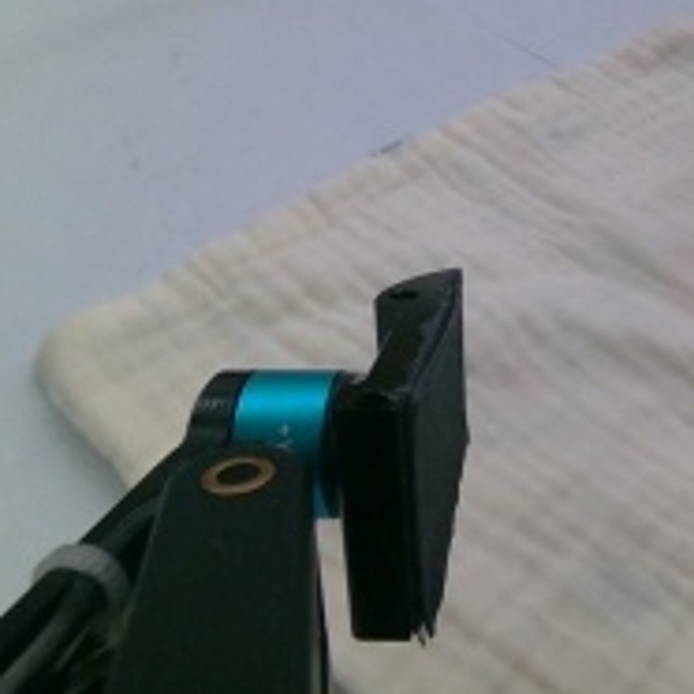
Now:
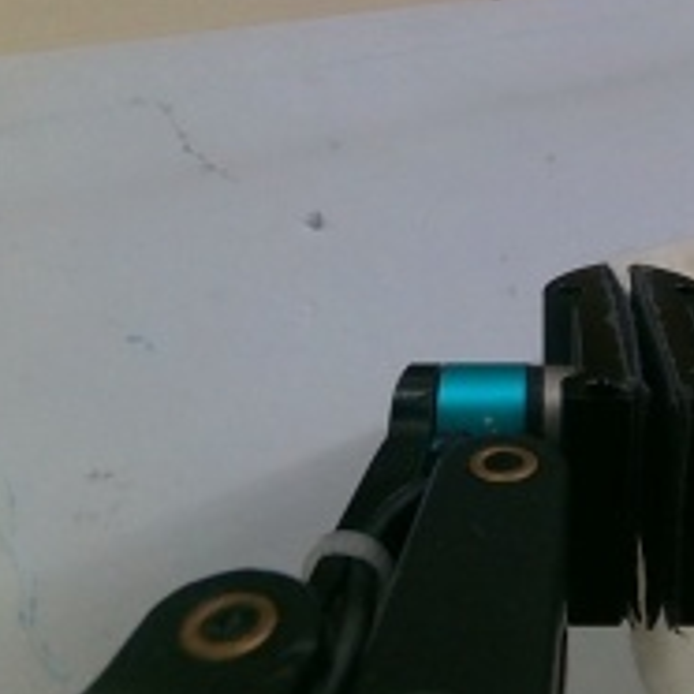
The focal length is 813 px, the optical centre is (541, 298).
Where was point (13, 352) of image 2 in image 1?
out of view
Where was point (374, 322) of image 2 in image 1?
out of view
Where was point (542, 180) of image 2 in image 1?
[167, 73]
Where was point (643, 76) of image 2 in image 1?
out of view
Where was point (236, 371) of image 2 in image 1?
out of view
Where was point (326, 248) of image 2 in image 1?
out of view
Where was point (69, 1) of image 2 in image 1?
out of view
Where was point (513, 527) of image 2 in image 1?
on the gripper
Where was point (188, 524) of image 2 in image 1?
out of view
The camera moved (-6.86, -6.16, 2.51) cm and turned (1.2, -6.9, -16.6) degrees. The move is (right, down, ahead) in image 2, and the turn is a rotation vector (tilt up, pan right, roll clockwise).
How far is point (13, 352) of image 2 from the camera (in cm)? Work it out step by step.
Match in image 1: out of view, so can't triangulate
Estimated depth ≈ 18.2 cm
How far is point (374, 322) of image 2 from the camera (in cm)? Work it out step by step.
Match in image 1: out of view, so can't triangulate
Estimated depth ≈ 21.3 cm
